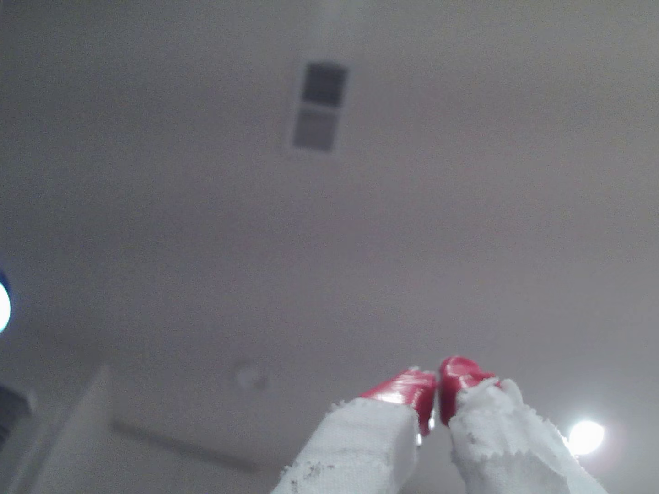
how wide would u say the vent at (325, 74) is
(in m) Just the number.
0.14
